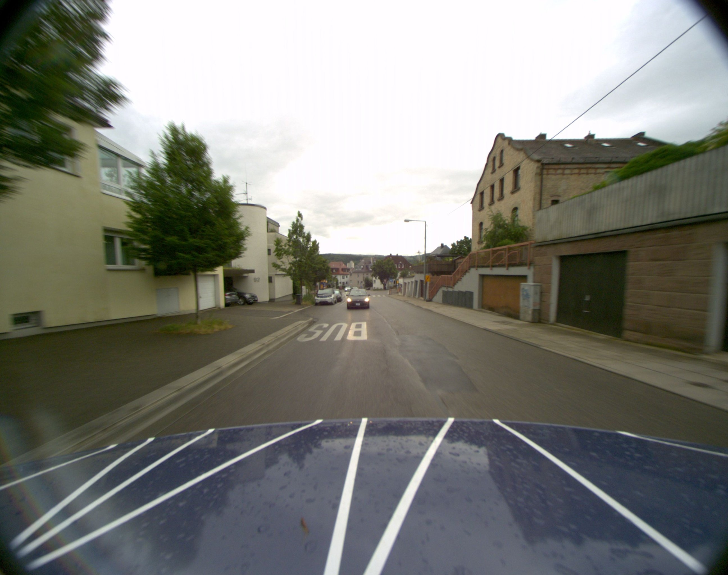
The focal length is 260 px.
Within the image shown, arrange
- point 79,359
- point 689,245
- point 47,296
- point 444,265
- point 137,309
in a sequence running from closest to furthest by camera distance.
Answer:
point 689,245 → point 79,359 → point 47,296 → point 137,309 → point 444,265

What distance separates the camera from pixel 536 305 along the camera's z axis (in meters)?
9.63

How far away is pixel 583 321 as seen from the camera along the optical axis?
7.99 metres

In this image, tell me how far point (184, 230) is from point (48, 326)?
4.74 m

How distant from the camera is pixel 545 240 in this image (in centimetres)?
952

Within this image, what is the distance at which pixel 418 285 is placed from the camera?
33515 mm

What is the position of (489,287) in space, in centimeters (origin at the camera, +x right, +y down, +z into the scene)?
(689, -15, 1423)

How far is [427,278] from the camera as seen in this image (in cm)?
2563

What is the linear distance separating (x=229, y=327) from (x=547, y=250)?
492 inches

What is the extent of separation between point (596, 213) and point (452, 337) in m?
5.47

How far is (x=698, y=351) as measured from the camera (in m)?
5.08

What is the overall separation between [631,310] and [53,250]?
1600cm

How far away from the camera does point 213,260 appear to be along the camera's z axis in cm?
840

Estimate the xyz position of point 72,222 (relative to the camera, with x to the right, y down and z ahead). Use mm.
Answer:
(-9236, -2130, 8062)

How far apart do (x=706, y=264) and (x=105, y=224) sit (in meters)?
16.5

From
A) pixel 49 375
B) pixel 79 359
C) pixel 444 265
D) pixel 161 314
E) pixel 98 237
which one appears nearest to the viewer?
pixel 49 375

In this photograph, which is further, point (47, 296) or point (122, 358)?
point (47, 296)

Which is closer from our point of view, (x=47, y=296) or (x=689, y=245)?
(x=689, y=245)

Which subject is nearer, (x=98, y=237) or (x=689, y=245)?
(x=689, y=245)

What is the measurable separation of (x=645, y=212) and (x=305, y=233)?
21676 millimetres

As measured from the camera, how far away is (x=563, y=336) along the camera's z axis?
316 inches

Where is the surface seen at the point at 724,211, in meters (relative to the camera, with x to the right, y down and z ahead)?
(6.69, -1.47, 4.77)

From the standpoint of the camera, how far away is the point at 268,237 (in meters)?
25.8
